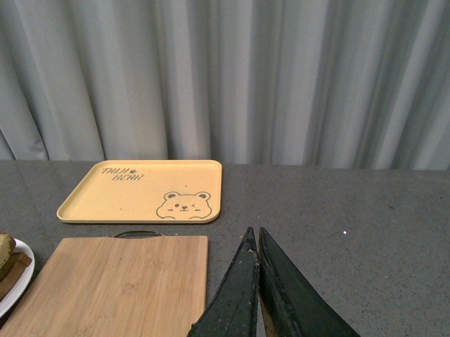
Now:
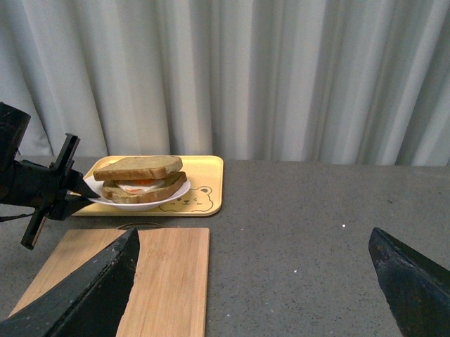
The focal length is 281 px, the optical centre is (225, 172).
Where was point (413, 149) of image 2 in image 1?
[414, 152]
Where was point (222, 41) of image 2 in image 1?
[220, 43]
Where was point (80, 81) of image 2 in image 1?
[76, 84]
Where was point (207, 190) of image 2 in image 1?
[206, 196]
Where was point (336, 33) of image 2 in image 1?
[336, 36]
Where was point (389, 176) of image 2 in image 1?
[389, 181]
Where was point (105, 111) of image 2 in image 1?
[102, 115]
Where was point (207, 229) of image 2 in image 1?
[205, 237]
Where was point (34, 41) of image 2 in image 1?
[29, 43]
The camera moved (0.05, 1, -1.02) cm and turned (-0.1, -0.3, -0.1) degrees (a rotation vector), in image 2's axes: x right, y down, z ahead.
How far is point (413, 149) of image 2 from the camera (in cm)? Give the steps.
Same point in image 1: (414, 152)
Lens distortion: small
Corrected for the turn = (414, 152) rotated by (0.1, 0.3, 0.1) degrees = (416, 152)
Parallax in x = 416 - 413 = 3 px, too small to triangulate
Estimated depth ~ 70.1 cm
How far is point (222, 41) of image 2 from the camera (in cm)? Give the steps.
Same point in image 1: (220, 43)
Lens distortion: small
Corrected for the turn = (220, 43) rotated by (0.1, 0.3, 0.1) degrees = (222, 42)
Parallax in y = 42 - 41 = 1 px, too small to triangulate
Estimated depth ~ 61.4 cm
